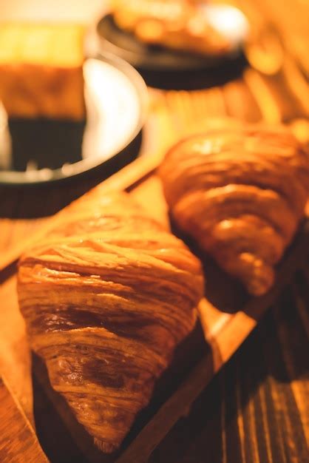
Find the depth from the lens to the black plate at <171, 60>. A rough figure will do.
56 cm

